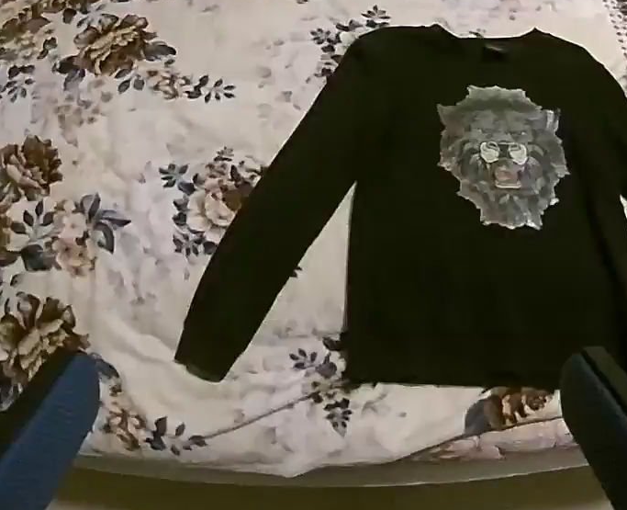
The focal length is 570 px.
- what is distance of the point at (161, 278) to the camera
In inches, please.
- 30.3 inches
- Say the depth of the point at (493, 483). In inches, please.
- 41.3 inches
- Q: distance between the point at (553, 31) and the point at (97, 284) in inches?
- 35.4 inches
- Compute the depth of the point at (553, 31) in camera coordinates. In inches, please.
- 36.4 inches
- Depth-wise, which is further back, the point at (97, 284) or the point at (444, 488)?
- the point at (444, 488)
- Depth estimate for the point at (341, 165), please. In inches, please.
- 32.3 inches
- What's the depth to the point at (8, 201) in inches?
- 32.5 inches
